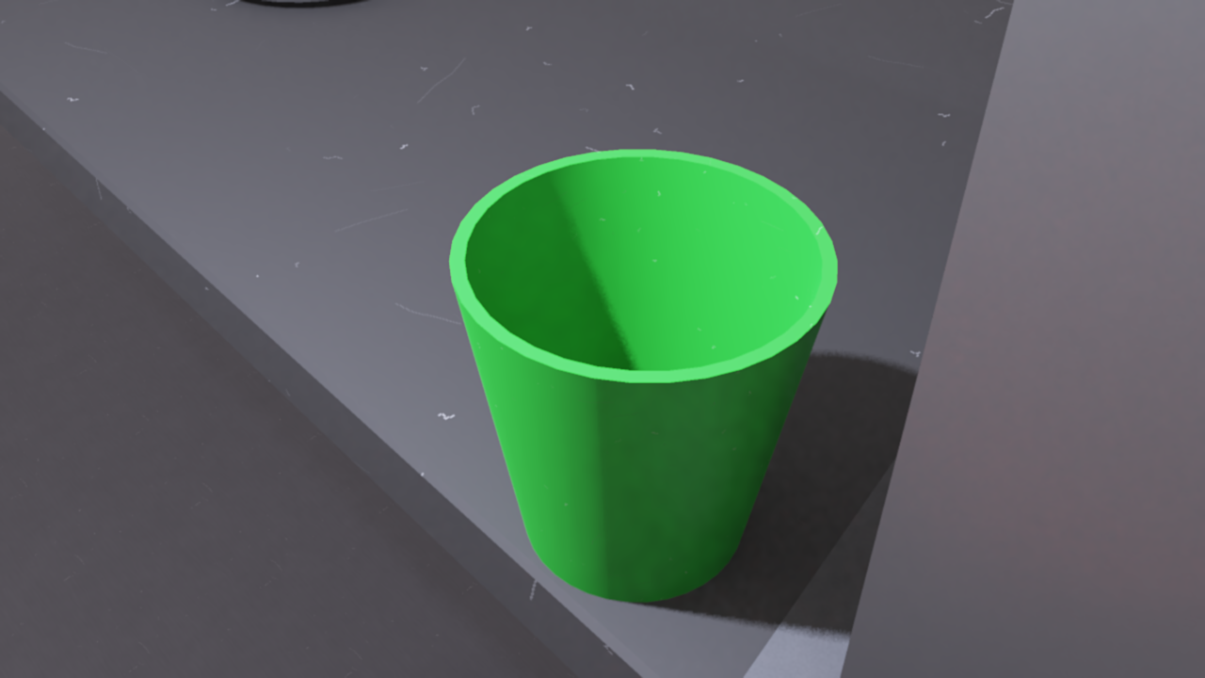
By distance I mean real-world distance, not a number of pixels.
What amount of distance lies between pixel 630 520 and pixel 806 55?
302mm

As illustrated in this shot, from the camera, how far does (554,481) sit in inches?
9.37

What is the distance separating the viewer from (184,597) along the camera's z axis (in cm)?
138.4

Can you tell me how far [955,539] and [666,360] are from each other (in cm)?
10.6

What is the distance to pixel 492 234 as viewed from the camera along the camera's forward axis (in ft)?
0.819

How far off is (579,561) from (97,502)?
1.421m

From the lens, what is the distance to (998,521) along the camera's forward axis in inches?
7.54

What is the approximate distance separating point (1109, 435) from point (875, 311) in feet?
0.605

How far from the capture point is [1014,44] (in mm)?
147

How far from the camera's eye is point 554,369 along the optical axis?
20.7 centimetres

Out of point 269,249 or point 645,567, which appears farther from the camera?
point 269,249

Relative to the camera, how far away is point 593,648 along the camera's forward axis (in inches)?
10.53

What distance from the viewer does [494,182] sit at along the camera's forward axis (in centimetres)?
40.5

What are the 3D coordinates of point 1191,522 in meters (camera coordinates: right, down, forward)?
(0.088, 0.027, 0.166)

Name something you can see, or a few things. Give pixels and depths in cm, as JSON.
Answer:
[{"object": "cup", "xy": [640, 300], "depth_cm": 28.3}]

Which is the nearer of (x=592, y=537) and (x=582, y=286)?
(x=592, y=537)

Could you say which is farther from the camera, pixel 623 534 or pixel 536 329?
pixel 536 329

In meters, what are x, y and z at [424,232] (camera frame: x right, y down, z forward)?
(-0.061, -0.037, 0.382)
